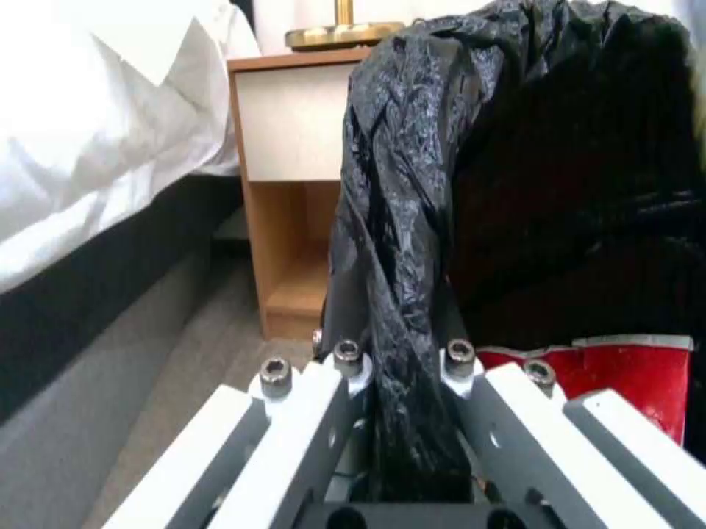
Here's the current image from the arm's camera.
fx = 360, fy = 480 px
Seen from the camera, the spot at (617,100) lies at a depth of 158 mm.
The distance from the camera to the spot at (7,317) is 354 mm.
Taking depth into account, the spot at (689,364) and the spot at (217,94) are 548 mm apart.
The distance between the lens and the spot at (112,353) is 536 mm.
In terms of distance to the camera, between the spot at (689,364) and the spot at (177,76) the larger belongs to the spot at (177,76).
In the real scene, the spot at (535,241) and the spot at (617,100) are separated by 64 mm, point to point.
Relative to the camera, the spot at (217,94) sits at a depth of 515 mm.
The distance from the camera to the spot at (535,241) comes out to 201 mm.
